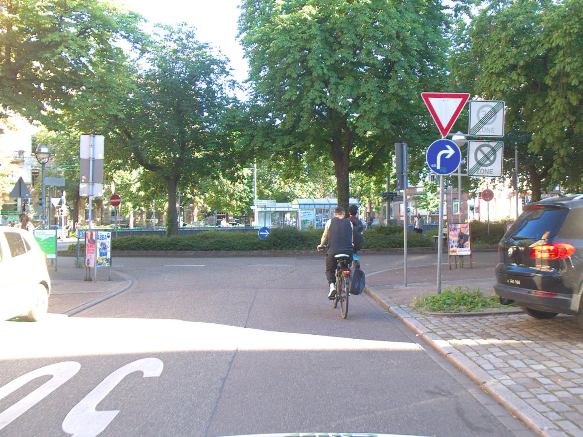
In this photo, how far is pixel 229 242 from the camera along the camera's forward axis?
27169 millimetres

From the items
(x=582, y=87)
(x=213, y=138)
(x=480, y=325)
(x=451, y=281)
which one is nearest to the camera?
(x=480, y=325)

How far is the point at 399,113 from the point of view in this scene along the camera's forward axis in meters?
26.6

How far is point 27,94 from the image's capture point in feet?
65.7

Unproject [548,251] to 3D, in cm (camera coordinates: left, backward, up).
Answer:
(-308, -700, -38)

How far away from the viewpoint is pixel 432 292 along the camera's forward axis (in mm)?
11446

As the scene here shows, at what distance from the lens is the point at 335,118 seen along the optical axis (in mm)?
26843

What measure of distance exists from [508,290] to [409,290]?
14.3ft

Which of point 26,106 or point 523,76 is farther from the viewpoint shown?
point 26,106

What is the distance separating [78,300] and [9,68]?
10.8 m

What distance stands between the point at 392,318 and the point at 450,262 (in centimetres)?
1109

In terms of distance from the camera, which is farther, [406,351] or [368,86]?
[368,86]

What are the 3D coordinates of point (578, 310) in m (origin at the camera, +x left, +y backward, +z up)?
(-3.34, -6.81, -1.02)

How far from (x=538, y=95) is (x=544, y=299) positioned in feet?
45.3

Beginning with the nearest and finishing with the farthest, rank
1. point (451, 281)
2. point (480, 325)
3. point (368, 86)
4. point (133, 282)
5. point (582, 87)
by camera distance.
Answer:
1. point (480, 325)
2. point (451, 281)
3. point (133, 282)
4. point (582, 87)
5. point (368, 86)

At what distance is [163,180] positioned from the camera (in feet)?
104

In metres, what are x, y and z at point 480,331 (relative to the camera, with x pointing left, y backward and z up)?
(-2.44, -7.59, -1.40)

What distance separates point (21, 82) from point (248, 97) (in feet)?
34.1

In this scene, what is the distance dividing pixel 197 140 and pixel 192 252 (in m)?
5.48

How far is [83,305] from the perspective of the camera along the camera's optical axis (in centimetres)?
1111

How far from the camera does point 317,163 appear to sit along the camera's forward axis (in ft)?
113

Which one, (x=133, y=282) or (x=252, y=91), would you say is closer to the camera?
(x=133, y=282)

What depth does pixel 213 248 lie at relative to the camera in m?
27.1
